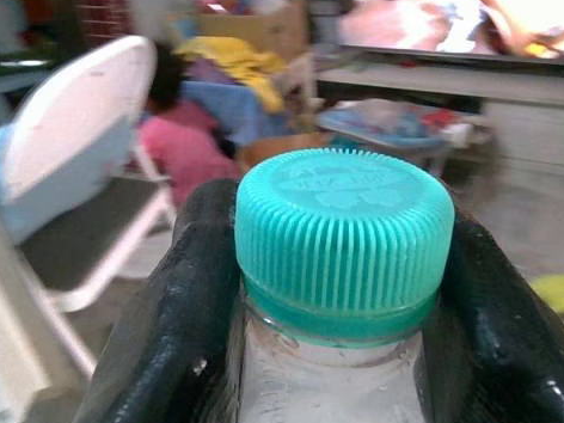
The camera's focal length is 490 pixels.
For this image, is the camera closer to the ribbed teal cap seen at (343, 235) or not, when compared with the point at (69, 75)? Yes.
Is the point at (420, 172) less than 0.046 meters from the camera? No.
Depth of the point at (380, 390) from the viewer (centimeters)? 7.6 centimeters.
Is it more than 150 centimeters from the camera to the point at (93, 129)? No.
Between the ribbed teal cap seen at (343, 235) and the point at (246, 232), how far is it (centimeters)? 1.4 centimeters.
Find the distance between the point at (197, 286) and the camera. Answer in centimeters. 6.3 centimeters.
